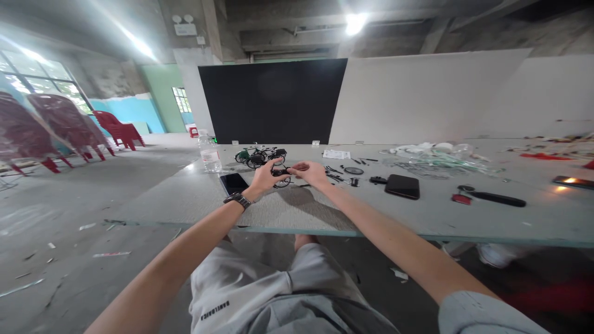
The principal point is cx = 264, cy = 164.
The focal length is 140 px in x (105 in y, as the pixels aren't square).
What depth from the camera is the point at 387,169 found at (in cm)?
59.3

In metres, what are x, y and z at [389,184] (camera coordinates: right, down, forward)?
(0.409, 0.088, 0.471)

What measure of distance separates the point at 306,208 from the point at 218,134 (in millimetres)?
894

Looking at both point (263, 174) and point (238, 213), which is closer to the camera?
point (238, 213)

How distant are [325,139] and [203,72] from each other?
2.929 ft

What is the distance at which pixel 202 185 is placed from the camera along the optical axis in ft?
1.636

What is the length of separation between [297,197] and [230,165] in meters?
0.377

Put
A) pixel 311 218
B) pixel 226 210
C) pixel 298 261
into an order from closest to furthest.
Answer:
pixel 226 210
pixel 311 218
pixel 298 261

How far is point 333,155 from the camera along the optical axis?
76.8cm

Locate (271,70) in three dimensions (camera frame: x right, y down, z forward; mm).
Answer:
(35, -652, 755)

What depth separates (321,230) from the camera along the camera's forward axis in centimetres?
31.2

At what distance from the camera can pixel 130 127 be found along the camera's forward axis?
3378mm

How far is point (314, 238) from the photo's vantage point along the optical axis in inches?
27.76

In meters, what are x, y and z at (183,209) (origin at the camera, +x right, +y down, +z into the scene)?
(-0.220, 0.161, 0.388)

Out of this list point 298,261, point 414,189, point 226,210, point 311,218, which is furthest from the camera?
point 298,261

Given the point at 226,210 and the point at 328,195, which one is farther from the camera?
the point at 328,195

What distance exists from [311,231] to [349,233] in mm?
81

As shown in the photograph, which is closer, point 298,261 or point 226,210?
point 226,210

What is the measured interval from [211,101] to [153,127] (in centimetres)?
656.2

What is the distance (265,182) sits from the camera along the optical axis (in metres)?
0.388

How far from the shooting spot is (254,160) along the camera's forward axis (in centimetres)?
58.2

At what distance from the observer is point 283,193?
1.449 feet

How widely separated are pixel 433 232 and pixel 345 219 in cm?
17.3
